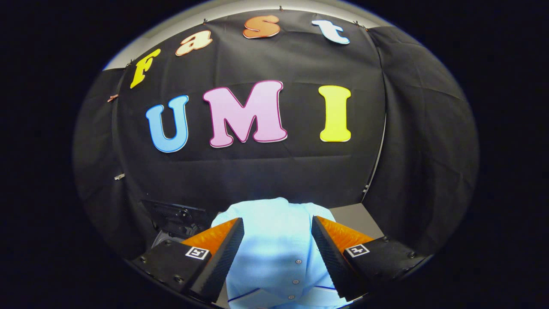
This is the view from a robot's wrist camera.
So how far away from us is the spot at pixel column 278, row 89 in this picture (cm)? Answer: About 51.9 centimeters.
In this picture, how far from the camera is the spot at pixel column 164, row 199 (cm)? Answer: 69.3 centimeters.
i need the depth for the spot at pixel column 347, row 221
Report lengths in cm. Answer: 64.0 centimeters or so.
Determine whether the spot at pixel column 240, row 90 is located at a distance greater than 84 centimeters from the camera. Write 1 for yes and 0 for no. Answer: 0
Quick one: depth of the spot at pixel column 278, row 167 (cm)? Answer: That's 64.1 centimeters.
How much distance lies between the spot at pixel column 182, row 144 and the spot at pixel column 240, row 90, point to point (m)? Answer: Just about 0.412 meters.
